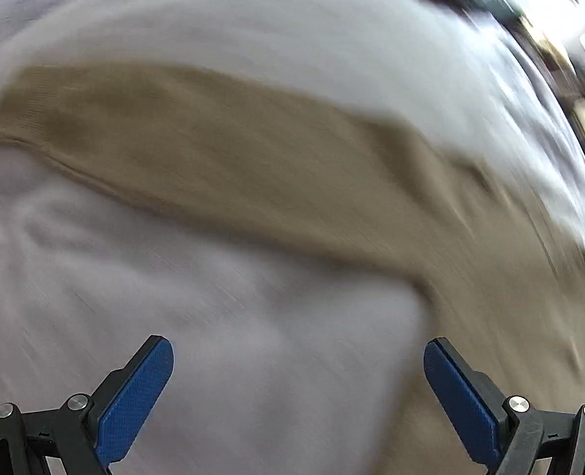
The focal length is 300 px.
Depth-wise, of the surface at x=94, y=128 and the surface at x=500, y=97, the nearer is the surface at x=94, y=128.
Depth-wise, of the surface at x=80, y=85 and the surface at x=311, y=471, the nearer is the surface at x=311, y=471.
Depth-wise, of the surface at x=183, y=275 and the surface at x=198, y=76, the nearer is the surface at x=183, y=275.
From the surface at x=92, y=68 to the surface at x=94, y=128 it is 7 centimetres.
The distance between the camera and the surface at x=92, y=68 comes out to 18 centimetres.
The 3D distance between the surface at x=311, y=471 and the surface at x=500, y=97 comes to 54 centimetres.
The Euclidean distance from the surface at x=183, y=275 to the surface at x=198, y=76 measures 15 centimetres.
